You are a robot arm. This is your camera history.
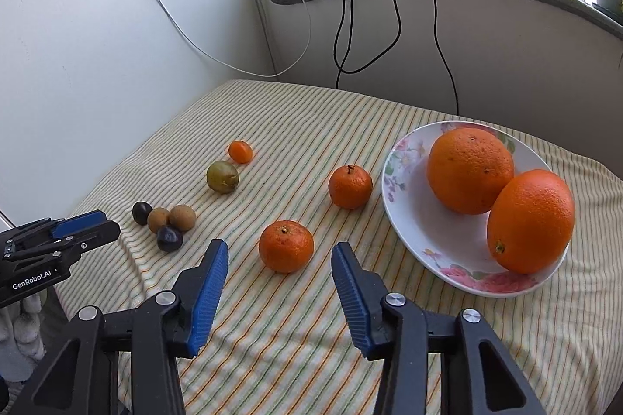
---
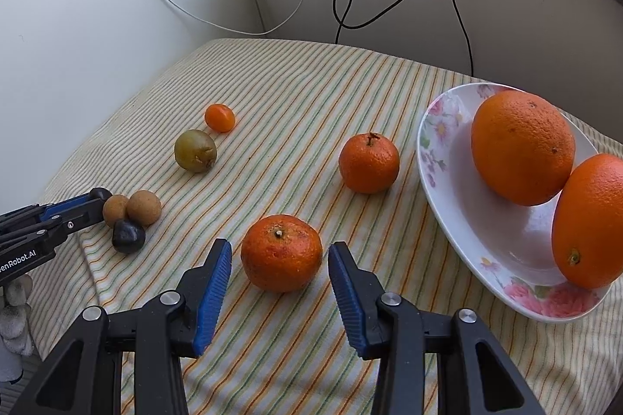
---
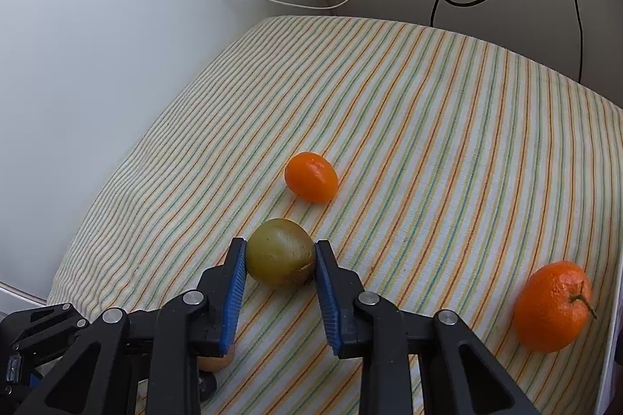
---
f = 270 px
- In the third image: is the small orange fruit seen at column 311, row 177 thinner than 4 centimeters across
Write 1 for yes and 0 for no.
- 1
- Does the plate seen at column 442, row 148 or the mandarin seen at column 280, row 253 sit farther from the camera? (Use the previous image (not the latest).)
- The plate.
